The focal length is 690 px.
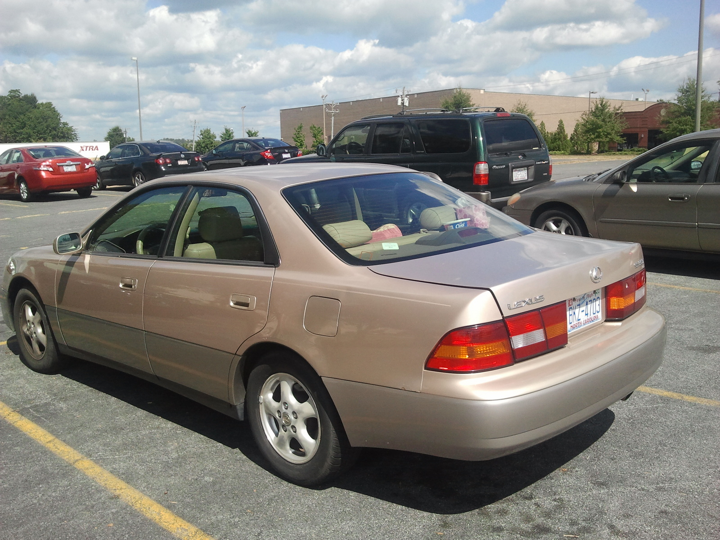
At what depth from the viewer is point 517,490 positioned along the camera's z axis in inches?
130

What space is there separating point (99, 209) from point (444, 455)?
52.7ft

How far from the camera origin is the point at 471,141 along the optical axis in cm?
1031

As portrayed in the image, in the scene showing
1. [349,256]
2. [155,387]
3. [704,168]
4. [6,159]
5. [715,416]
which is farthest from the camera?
[6,159]

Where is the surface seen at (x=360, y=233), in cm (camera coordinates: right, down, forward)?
(0, -19, 352)

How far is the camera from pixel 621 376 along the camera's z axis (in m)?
3.22

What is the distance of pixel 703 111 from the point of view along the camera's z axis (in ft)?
171

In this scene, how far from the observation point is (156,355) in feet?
13.3

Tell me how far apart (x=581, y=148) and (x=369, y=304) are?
208 feet

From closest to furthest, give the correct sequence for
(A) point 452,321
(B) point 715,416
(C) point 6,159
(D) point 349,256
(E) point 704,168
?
(A) point 452,321
(D) point 349,256
(B) point 715,416
(E) point 704,168
(C) point 6,159

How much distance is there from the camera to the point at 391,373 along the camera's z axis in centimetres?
290

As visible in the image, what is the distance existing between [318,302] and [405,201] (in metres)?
1.06

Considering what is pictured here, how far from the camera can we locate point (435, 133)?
10.7 metres

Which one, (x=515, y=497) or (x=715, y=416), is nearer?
(x=515, y=497)

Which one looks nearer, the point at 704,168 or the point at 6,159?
the point at 704,168

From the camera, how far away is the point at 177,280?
3.88 metres

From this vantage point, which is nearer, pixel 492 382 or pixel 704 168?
pixel 492 382

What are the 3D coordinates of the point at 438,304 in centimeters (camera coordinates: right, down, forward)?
(32, 14, 281)

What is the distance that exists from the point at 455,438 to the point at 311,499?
2.94 feet

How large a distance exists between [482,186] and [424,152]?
45.0 inches

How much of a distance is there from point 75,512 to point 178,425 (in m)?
1.06

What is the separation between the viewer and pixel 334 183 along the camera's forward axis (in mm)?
3848

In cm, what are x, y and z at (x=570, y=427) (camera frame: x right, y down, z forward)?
(91, 68, 298)
